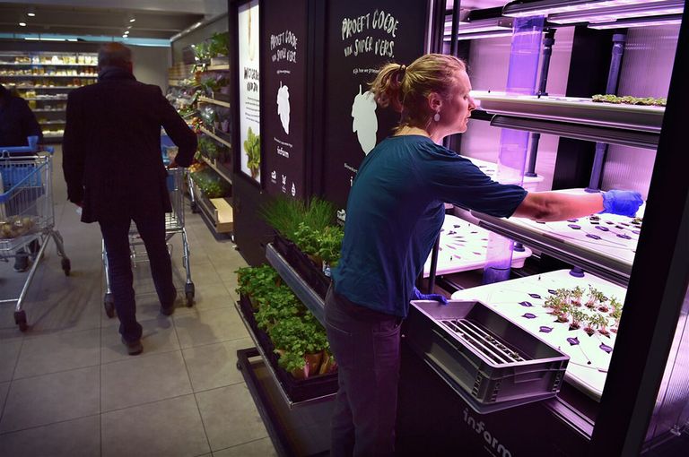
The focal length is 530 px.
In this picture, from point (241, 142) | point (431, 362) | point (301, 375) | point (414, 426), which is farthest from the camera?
point (241, 142)

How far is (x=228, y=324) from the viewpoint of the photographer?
403cm

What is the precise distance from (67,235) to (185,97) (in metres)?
3.68

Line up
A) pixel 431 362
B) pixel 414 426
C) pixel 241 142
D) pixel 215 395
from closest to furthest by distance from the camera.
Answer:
pixel 431 362 → pixel 414 426 → pixel 215 395 → pixel 241 142

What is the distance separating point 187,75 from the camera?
10531 millimetres

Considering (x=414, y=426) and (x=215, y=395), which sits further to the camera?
(x=215, y=395)

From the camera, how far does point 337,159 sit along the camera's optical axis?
3.07 meters

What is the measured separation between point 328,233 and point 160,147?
61.4 inches

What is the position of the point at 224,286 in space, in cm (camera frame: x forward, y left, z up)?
(475, 108, -52)

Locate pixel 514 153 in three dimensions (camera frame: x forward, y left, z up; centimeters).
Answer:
(219, -71, 31)

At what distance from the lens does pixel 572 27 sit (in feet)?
7.32

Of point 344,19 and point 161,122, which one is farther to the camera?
point 161,122

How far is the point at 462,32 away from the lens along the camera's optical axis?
8.39 feet

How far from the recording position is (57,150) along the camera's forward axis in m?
13.9

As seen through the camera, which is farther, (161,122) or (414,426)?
(161,122)

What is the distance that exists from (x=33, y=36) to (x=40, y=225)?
14439 millimetres

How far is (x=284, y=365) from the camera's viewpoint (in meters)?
2.46

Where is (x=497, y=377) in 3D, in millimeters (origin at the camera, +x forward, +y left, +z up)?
(1438, -417, -407)

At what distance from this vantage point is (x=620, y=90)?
216 cm

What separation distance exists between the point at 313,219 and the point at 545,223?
1307 millimetres

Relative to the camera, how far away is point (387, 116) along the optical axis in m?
2.51

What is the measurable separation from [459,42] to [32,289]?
396 cm

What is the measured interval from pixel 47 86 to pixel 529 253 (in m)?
16.4
